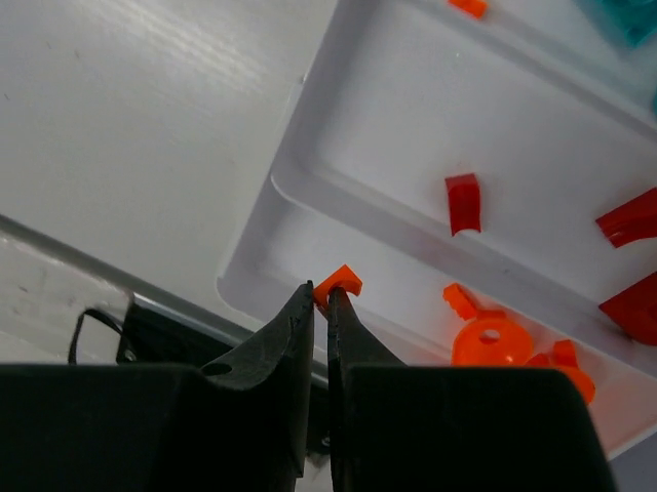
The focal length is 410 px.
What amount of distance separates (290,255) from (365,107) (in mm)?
105

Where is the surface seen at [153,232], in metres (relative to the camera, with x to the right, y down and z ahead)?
(-0.124, -0.008, 0.272)

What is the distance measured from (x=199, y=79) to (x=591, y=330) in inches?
10.26

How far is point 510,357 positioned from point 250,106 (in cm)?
21.6

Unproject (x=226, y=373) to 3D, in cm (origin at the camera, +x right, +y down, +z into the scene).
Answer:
(-1.9, 2.3, 7.0)

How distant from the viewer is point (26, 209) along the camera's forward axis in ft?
0.916

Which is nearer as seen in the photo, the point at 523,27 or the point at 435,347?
the point at 523,27

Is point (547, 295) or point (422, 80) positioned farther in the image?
point (547, 295)

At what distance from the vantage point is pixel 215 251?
0.272 metres

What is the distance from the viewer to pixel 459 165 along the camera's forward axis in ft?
0.694

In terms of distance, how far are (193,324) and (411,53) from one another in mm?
240

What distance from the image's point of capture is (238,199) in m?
0.248

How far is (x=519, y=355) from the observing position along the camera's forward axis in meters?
0.245

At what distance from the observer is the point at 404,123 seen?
205mm

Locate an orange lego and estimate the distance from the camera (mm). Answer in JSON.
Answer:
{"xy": [339, 280], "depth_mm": 141}

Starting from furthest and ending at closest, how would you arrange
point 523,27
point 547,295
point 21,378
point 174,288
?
point 174,288, point 547,295, point 523,27, point 21,378

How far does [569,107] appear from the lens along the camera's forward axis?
0.188 m

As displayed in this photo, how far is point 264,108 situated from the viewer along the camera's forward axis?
0.217 meters

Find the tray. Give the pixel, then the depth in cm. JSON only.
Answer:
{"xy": [269, 210], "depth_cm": 23.9}
